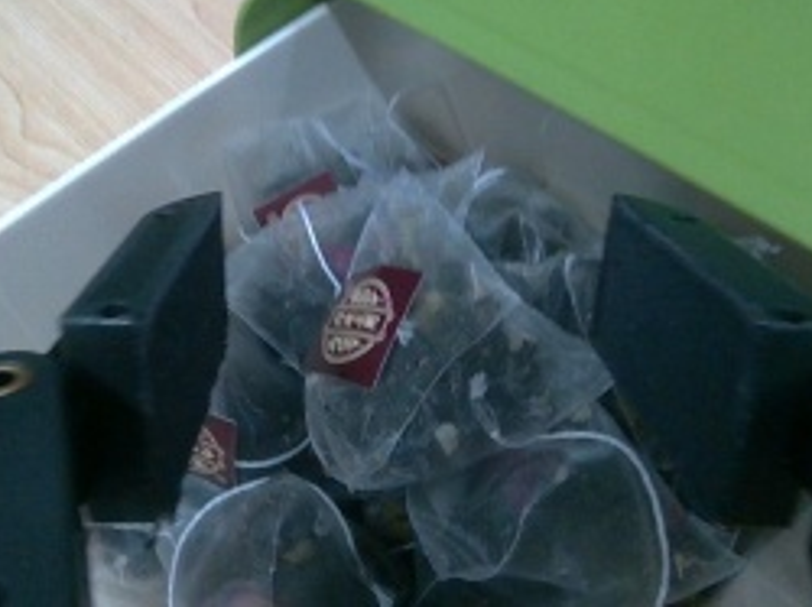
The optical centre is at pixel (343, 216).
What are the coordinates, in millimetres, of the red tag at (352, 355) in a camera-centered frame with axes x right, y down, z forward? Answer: (2, 23, 116)
